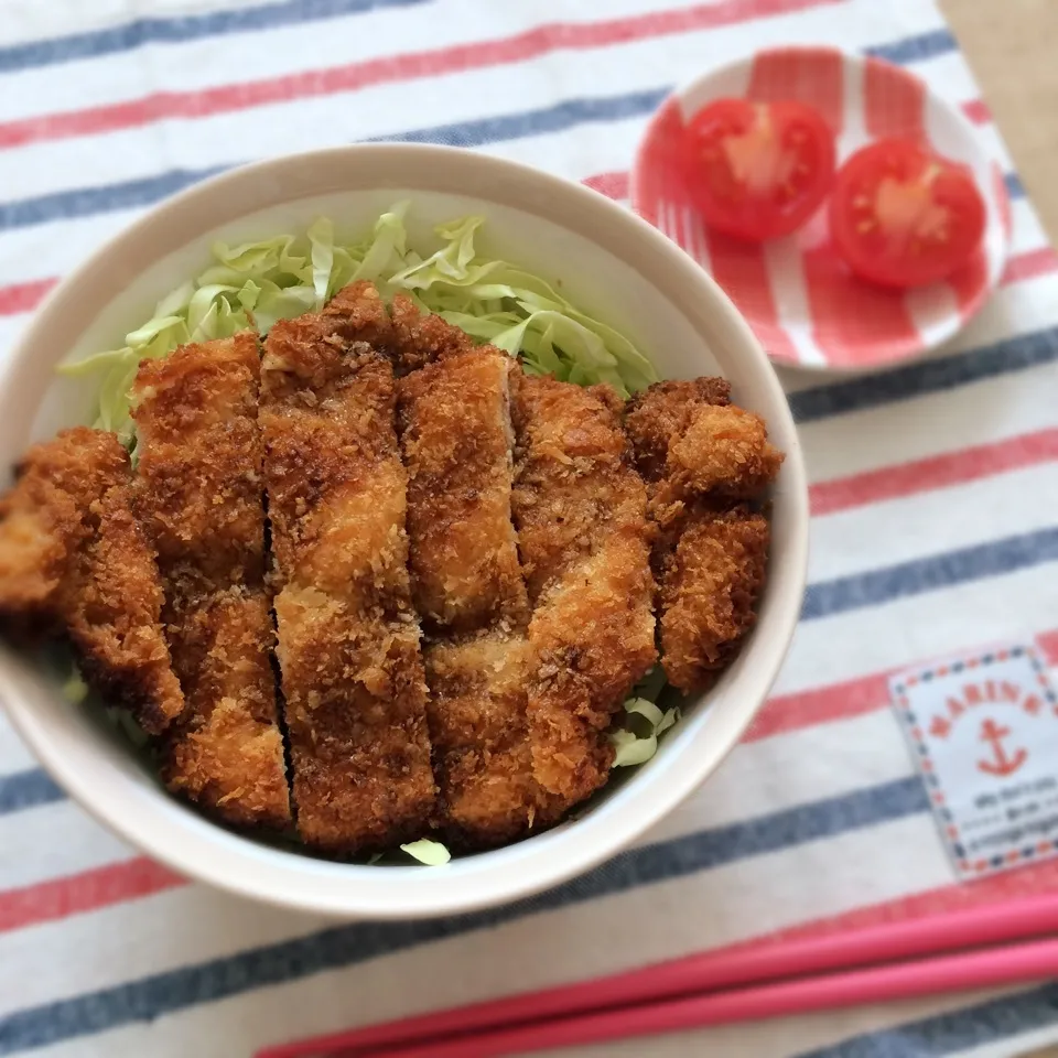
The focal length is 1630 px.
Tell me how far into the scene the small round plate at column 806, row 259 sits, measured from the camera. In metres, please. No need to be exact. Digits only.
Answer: 0.40
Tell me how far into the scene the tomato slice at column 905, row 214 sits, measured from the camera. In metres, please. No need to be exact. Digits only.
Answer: 0.39
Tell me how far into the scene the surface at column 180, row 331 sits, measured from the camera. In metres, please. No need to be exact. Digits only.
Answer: 0.33
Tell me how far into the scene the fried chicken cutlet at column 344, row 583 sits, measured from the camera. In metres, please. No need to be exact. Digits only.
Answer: 0.31
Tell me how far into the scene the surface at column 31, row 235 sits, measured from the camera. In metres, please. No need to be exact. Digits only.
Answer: 0.38
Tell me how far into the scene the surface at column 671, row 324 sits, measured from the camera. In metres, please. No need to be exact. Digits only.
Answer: 0.33
